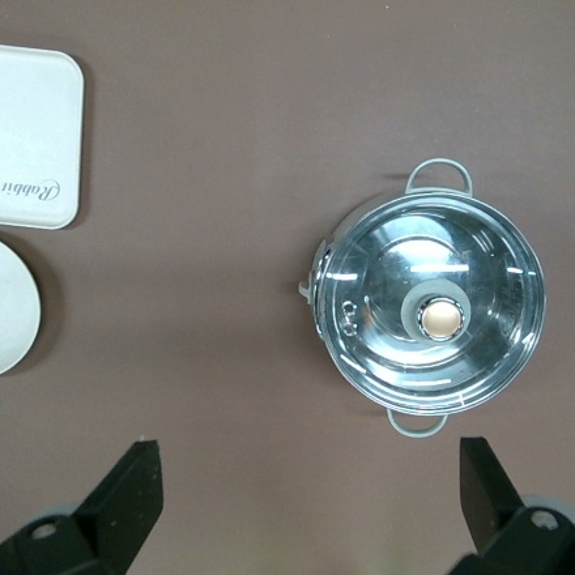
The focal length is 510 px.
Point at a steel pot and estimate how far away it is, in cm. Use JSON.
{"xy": [430, 315], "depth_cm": 48.7}
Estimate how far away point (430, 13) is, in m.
0.625
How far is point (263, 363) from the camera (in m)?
0.678
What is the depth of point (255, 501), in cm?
70.1
